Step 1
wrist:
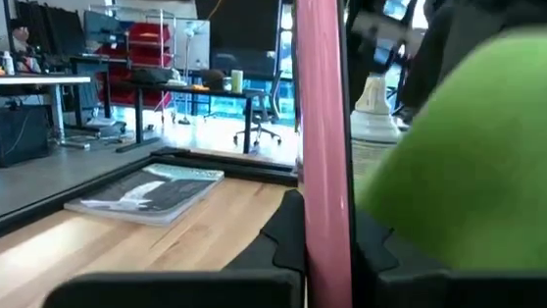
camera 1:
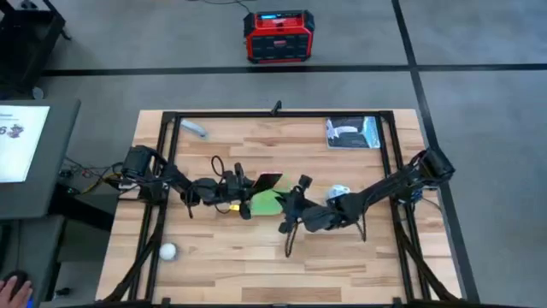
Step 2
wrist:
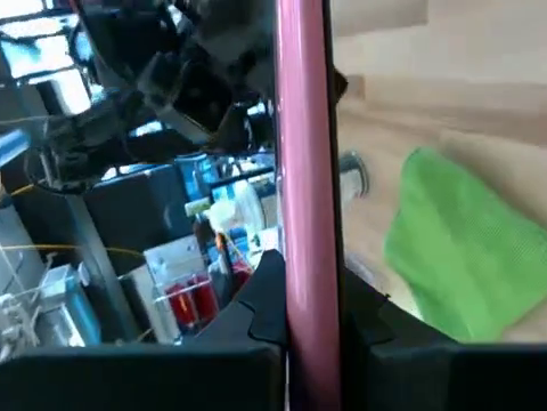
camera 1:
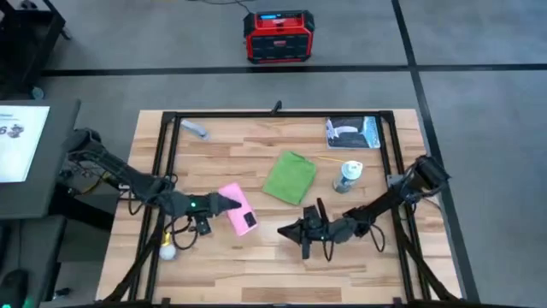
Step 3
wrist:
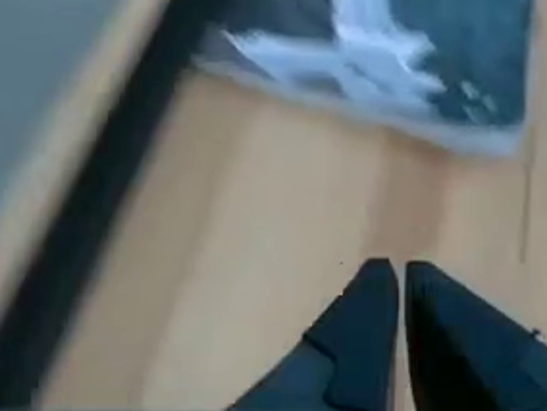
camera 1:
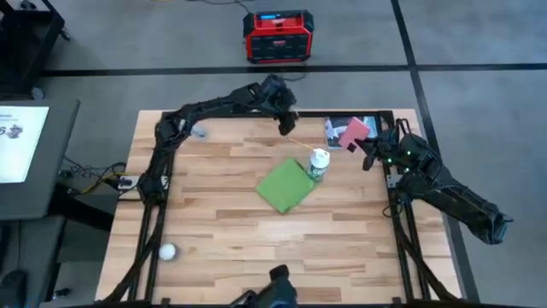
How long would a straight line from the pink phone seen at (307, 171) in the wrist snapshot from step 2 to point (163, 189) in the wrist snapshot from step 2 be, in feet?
I'd say 14.0 feet.

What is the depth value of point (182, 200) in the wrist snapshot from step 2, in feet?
13.9 feet from the camera.

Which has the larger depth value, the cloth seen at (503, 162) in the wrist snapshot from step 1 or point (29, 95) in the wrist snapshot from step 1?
It's point (29, 95) in the wrist snapshot from step 1.

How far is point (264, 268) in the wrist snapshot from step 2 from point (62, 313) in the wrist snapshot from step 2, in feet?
Roughly 15.3 feet.

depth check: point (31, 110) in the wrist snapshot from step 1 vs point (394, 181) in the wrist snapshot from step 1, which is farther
Point (31, 110) in the wrist snapshot from step 1 is more distant.

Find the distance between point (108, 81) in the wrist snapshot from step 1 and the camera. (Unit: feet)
13.2 feet from the camera.

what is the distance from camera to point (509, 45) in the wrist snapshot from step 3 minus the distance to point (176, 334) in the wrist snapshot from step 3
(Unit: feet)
Something like 0.2 feet.

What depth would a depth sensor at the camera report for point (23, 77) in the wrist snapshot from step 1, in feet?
It's 10.3 feet away.

